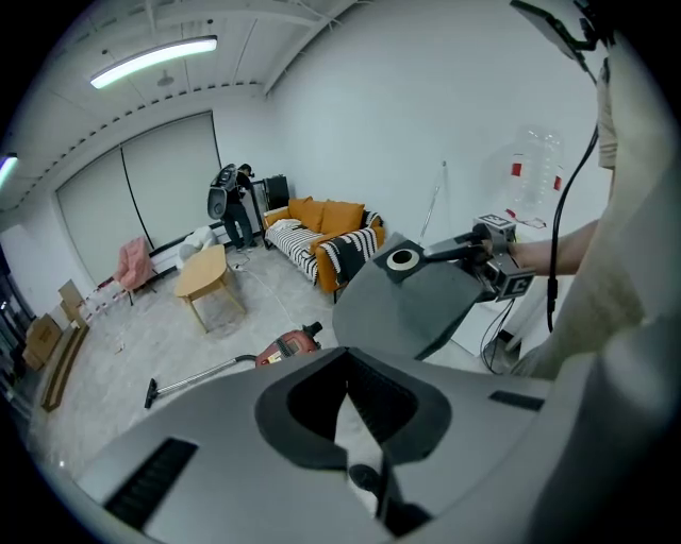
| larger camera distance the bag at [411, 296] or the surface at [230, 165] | The surface at [230, 165] |
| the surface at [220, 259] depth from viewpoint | 131 cm |
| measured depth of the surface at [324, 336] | 114 cm |
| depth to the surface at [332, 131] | 137 cm |
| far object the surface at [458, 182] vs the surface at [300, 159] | The surface at [300, 159] |
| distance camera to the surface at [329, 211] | 158 cm |
